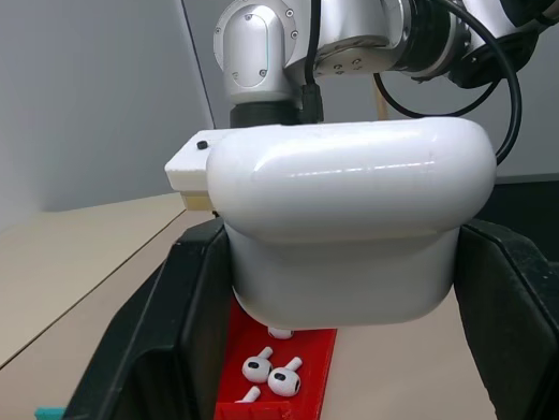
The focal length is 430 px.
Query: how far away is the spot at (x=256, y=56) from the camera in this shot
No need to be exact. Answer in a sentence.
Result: The camera sees the spot at (x=256, y=56) at a depth of 26 cm.
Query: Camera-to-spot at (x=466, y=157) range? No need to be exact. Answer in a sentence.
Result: Relative to the camera, the spot at (x=466, y=157) sits at a depth of 7 cm.
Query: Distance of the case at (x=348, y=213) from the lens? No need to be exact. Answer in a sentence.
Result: In this image, the depth of the case at (x=348, y=213) is roughly 7 cm.
